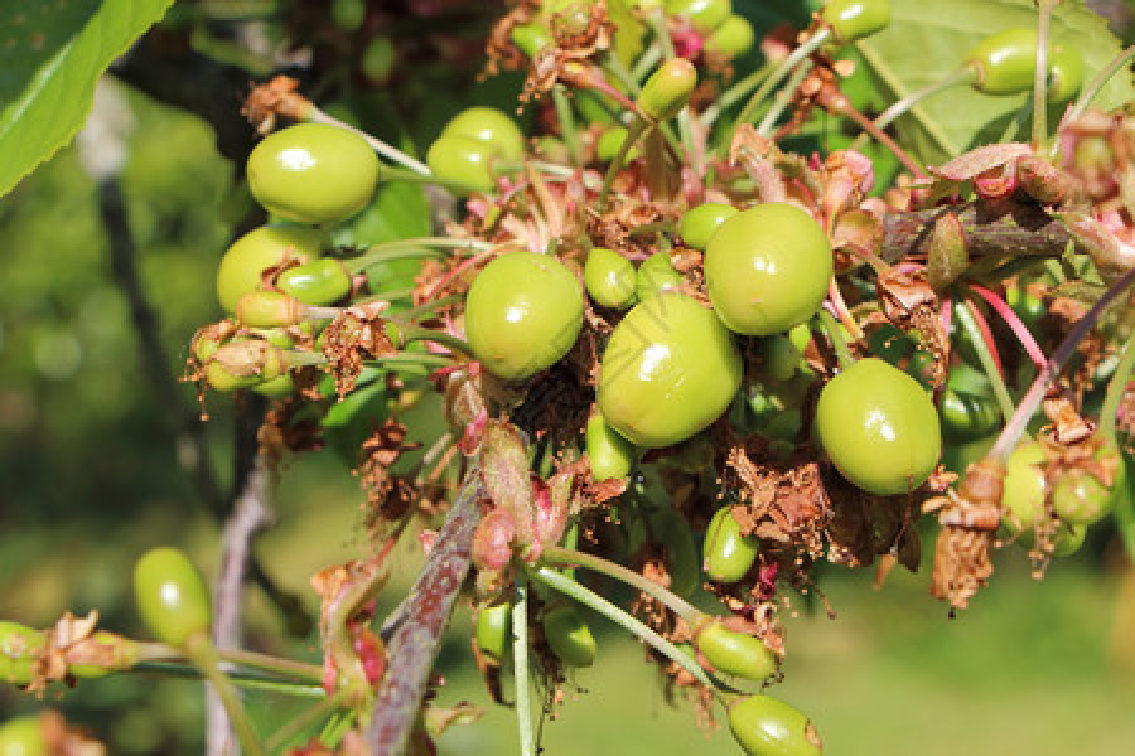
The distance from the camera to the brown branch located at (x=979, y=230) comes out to 5.9 in.
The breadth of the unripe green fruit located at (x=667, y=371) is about 0.5 in.
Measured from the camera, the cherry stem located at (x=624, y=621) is 5.8 in away.
